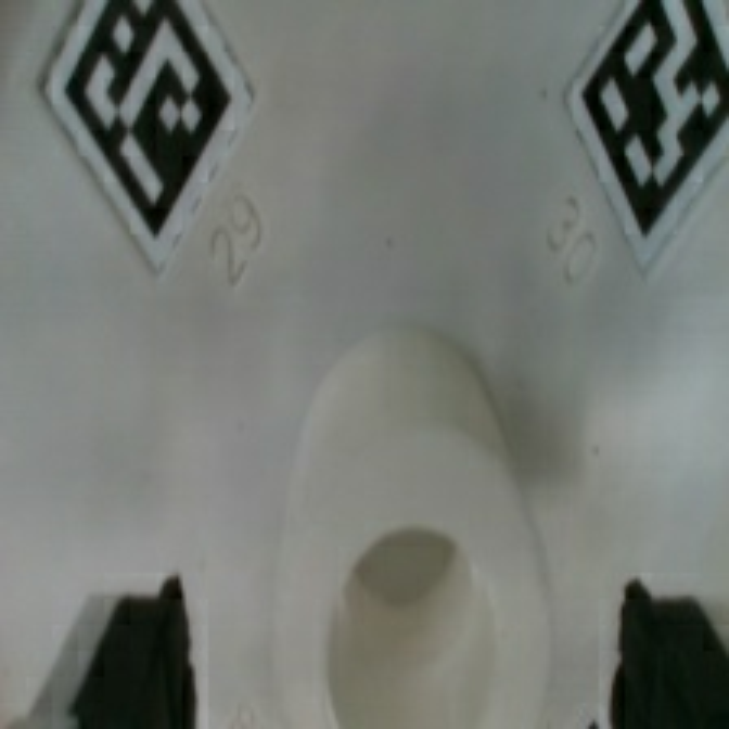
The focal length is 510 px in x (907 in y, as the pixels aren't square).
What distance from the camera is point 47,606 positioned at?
103mm

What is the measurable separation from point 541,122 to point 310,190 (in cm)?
4.1

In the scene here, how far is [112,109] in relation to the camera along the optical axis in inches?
3.48

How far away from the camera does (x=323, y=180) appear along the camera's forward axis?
9.1cm

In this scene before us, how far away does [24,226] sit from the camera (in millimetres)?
91

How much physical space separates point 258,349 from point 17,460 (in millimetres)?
48

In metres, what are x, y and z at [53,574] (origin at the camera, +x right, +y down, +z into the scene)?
(-0.063, 0.024, 0.102)

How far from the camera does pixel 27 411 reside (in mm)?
97

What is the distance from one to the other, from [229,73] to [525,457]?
0.067 meters

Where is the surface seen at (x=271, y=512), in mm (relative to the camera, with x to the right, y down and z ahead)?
(-19, 17, 99)

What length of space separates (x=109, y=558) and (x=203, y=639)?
2.1cm

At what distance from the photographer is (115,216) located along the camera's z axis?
0.091m

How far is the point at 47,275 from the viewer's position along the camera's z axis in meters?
0.093

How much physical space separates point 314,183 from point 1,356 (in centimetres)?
6.1

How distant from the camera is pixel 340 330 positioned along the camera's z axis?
95mm

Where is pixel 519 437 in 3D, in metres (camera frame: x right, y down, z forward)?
(0.029, 0.008, 0.098)

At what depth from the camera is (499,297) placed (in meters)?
0.094
